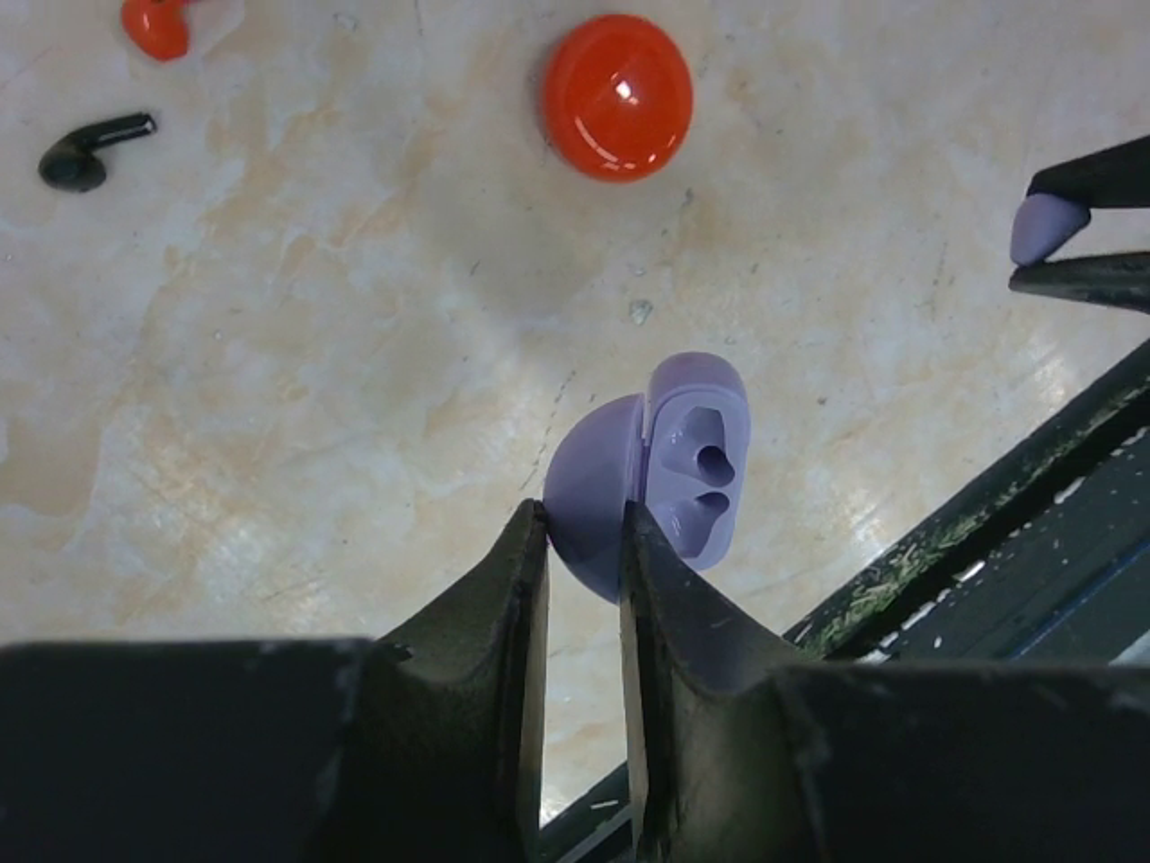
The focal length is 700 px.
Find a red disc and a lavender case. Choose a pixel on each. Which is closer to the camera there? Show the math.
Red disc: at (617, 88), depth ~ 21.3 cm
Lavender case: at (680, 462), depth ~ 14.3 cm
Comparison: 14.3 < 21.3
Answer: lavender case
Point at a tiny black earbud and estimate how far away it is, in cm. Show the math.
Location: (69, 166)
Opposite edges: (54, 188), (125, 117)
Size in pixels = sqrt((125 - 54)**2 + (188 - 117)**2) = 100 px
True size ~ 2.7 cm
Depth = focal length * true size / size in pixels = 700 * 2.7 / 100 = 18.9 cm
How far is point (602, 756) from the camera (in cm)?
31.2
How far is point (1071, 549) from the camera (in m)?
0.35
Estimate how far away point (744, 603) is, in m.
0.31
